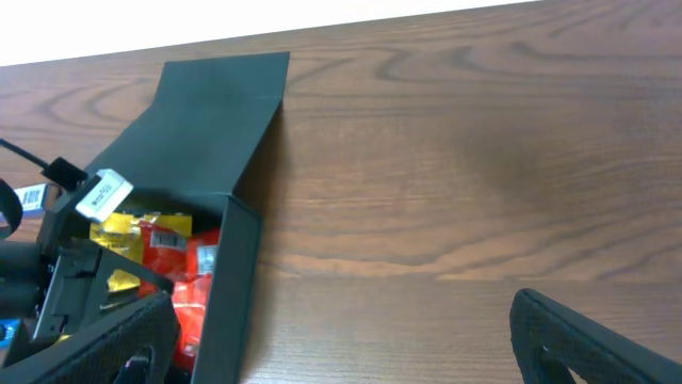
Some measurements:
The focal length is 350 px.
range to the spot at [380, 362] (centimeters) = 32.7
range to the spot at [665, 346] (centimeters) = 29.1
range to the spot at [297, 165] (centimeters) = 42.0
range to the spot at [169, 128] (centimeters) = 43.2
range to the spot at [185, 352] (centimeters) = 35.5
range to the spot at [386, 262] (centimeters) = 35.9
